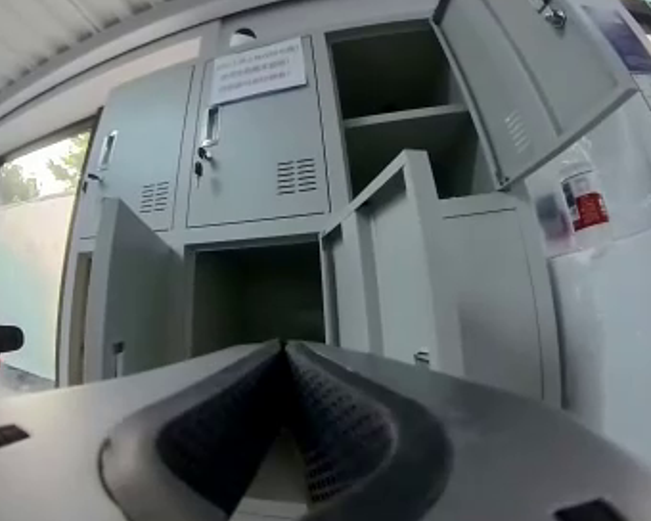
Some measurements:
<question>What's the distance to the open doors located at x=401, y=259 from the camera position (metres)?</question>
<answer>0.257</answer>
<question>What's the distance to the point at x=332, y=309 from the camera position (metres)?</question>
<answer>0.433</answer>
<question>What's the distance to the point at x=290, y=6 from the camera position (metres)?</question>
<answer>1.112</answer>
